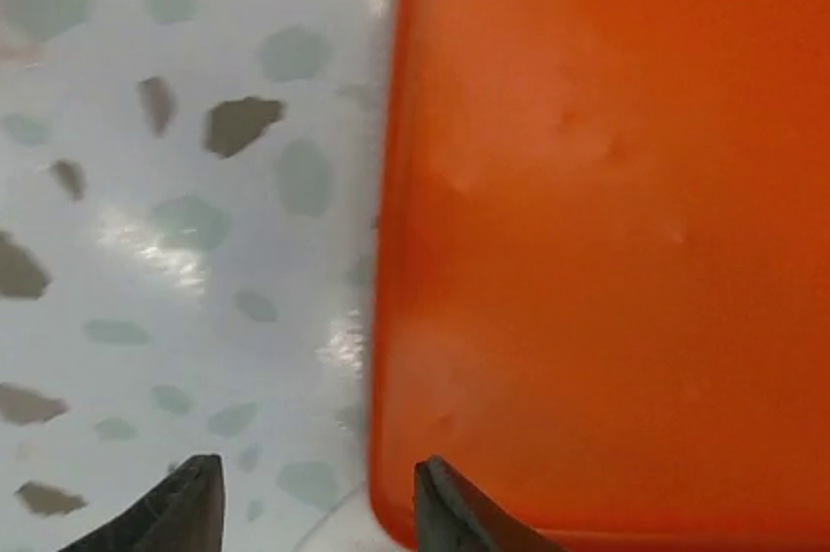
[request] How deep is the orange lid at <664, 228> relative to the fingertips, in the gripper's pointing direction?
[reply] Looks like 2.8 in.
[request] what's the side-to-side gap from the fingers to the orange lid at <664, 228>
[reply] 3.4 in right or so.
